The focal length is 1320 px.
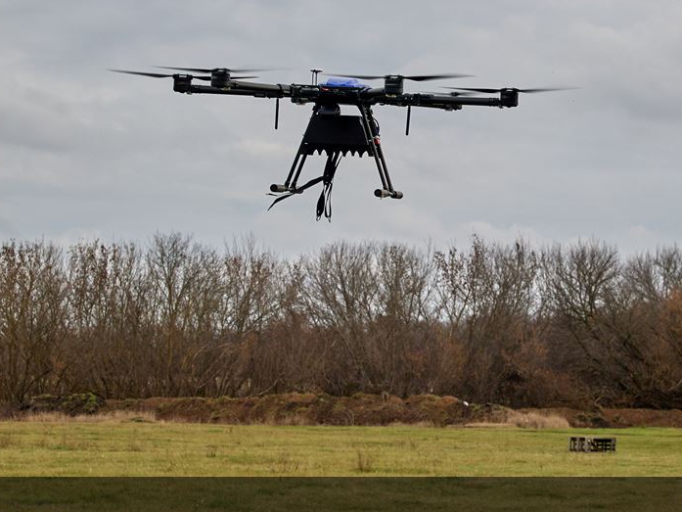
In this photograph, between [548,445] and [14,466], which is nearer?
[14,466]

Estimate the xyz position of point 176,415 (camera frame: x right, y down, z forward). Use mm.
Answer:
(-8134, 7889, 65167)

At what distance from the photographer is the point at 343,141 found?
922 inches

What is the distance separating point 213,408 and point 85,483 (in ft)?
128

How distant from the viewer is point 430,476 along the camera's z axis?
3069cm

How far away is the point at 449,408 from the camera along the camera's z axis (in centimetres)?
6766

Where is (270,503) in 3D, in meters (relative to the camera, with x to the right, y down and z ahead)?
(-1.28, 4.48, 23.90)

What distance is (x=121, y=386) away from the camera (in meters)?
78.9

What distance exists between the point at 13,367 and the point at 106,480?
153ft

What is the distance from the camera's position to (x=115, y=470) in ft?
96.4

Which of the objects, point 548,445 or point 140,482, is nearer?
point 140,482

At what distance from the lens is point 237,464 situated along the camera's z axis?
107 feet

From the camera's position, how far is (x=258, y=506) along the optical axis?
23.4m

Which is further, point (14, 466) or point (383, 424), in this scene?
point (383, 424)

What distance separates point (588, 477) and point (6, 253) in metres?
49.7

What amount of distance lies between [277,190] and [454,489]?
8350mm

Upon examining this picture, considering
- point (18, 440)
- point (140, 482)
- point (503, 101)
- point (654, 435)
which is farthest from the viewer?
point (654, 435)

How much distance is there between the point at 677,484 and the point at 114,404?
43398 millimetres

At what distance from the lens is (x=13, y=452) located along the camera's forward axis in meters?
34.3

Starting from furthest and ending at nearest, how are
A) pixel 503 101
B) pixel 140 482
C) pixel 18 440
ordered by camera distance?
1. pixel 18 440
2. pixel 140 482
3. pixel 503 101

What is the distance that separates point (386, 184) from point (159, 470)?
34.2 feet

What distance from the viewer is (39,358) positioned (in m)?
73.3

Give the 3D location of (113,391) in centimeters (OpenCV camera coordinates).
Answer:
(-1353, 805, 7836)
